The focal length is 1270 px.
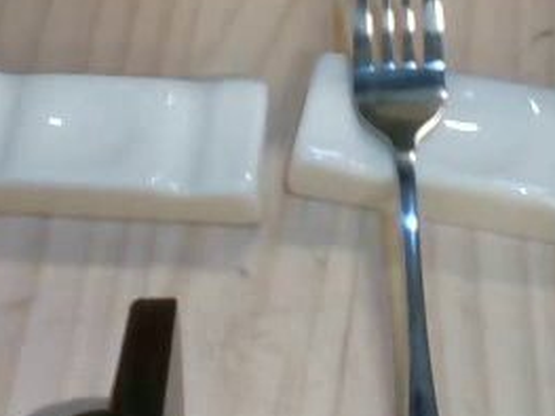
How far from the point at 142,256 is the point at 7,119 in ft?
0.19

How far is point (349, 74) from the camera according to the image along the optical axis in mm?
384

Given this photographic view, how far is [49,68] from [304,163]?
0.317ft

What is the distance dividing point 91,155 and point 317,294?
0.259 feet

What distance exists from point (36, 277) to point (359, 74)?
0.12 metres

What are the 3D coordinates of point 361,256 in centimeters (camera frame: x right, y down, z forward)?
(2.5, 1.4, 38.4)

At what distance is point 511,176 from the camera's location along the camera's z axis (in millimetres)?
369

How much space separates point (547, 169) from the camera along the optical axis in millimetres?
370

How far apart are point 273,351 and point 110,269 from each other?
5.6cm

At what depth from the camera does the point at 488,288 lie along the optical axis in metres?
0.38

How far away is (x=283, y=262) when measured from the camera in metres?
0.39

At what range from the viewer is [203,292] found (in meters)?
0.38

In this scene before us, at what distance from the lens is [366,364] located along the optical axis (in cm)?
37.2

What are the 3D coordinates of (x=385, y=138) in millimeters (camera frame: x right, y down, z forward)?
(31, -20, 374)

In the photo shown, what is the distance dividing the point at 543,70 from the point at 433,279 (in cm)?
7.7

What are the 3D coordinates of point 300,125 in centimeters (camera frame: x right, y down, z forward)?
(0.7, -2.5, 38.1)

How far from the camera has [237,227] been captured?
389 mm

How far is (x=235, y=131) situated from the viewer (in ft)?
1.25
